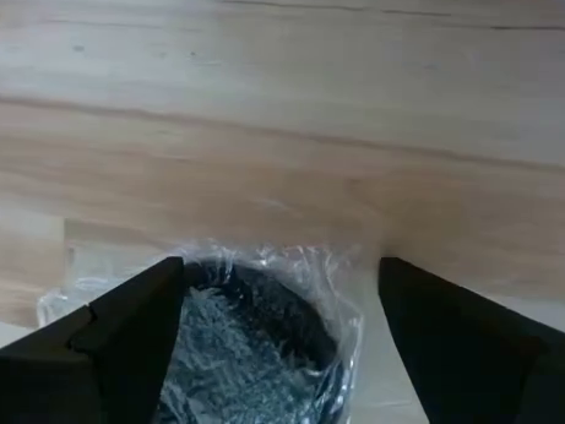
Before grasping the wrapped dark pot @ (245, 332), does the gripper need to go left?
yes
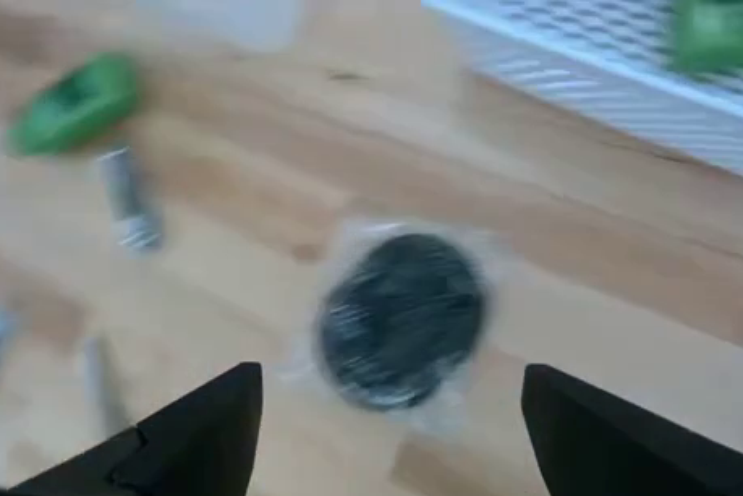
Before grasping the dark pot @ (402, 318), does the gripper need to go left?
no
